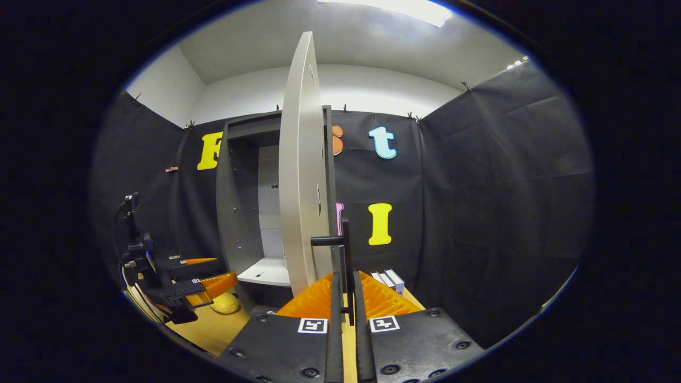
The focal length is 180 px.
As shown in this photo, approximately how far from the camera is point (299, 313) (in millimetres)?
72

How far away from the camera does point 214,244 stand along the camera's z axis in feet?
2.610

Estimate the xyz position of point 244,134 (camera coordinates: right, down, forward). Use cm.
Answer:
(-33.6, -24.1, 48.6)

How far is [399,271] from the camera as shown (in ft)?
3.399

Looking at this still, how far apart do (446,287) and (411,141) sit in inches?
46.49

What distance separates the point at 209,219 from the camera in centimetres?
81.3

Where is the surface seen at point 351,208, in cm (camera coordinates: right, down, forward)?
(6.3, 9.1, 103.4)

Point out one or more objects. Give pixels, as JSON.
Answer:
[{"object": "door", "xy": [298, 181]}, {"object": "wooden table", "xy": [213, 330]}]

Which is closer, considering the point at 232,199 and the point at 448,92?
the point at 232,199

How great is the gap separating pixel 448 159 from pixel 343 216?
30.96 inches

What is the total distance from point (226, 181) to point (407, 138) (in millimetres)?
1169

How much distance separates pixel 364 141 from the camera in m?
1.088

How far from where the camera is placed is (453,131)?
2.758ft

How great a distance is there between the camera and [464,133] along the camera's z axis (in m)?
0.759

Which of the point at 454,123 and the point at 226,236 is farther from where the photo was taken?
the point at 454,123

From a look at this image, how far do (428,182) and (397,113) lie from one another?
0.702 metres

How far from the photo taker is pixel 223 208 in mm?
449
